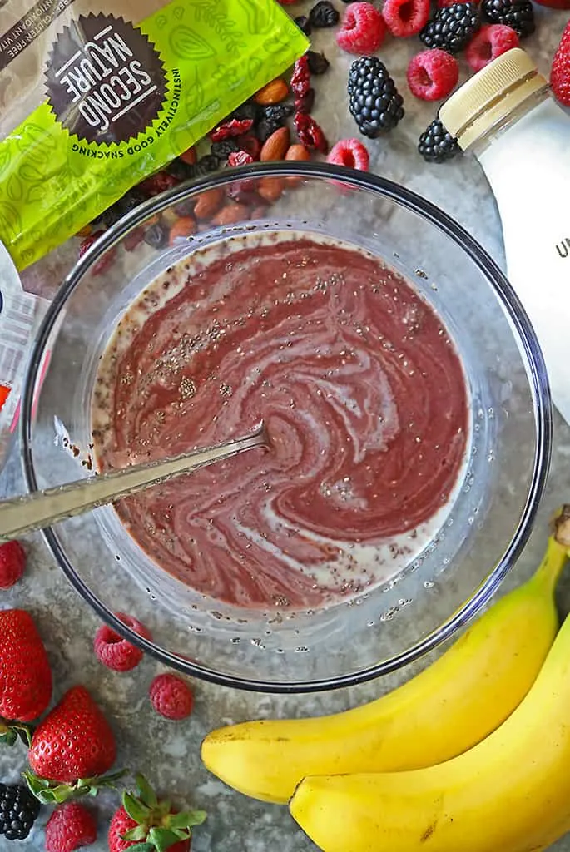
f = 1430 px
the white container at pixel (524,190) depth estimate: 0.521 m.
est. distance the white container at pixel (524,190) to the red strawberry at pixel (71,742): 0.273 m.
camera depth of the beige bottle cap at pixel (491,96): 0.503 m.
